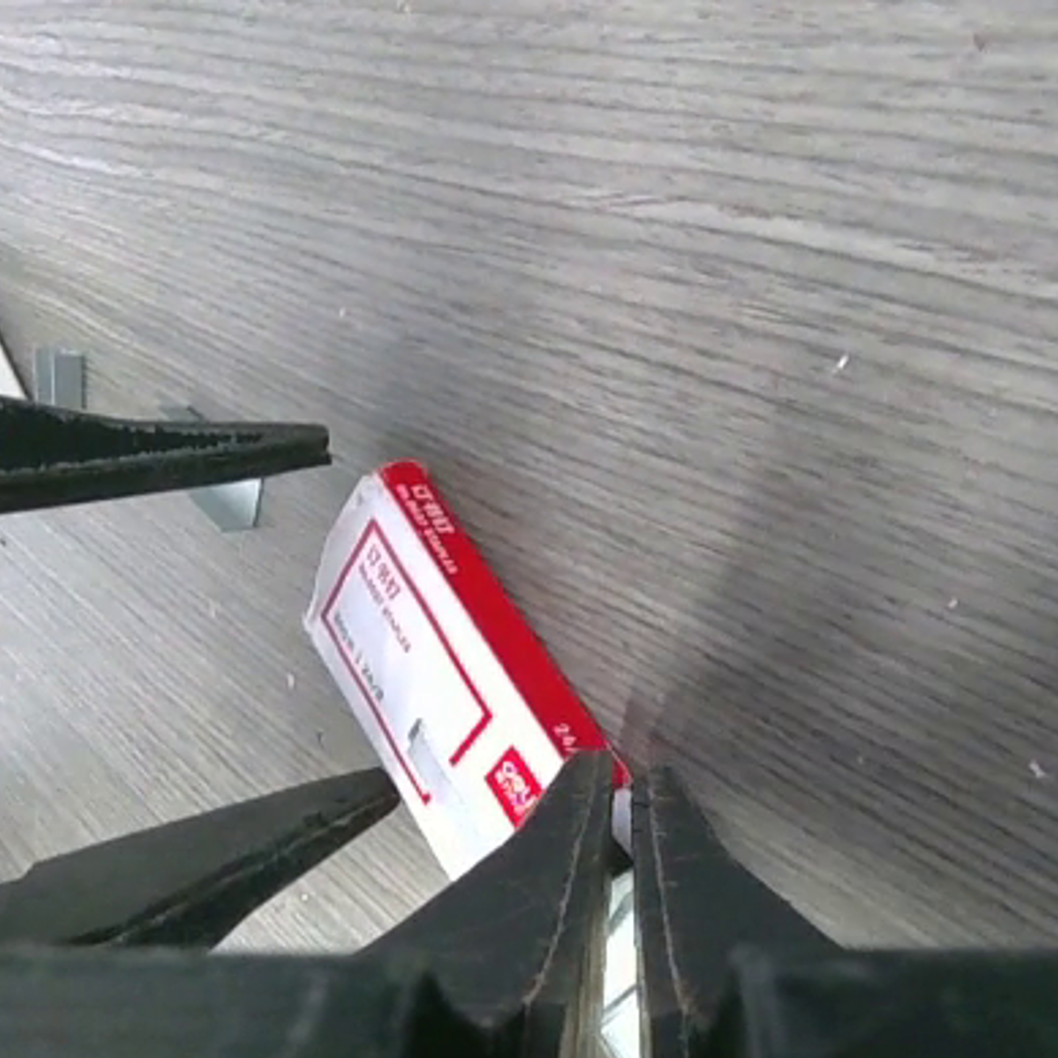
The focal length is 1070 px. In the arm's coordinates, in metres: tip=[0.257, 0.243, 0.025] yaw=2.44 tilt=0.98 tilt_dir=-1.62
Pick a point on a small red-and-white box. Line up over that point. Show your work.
Small red-and-white box: at (474, 719)
Where the gripper would land: (670, 765)
Error right in the picture ≈ -0.030 m
Error up in the picture ≈ 0.005 m
Picture right, in the arm's axes = (cos(yaw), sin(yaw)) = (cos(2.44), sin(2.44)) = (-0.764, 0.645)
Picture up, in the arm's axes = (-sin(yaw), cos(yaw)) = (-0.645, -0.764)
Move = error right × picture right + error up × picture up = -0.030 × (-0.764, 0.645) + 0.005 × (-0.645, -0.764) = (0.020, -0.023) m
Target = tip + move = (0.257, 0.243) + (0.020, -0.023) = (0.277, 0.220) m
Distance to move = √(0.020² + (-0.023)²) = 0.030 m
Already lined up (within 0.02 m)? 0.030 ≥ 0.02, so no
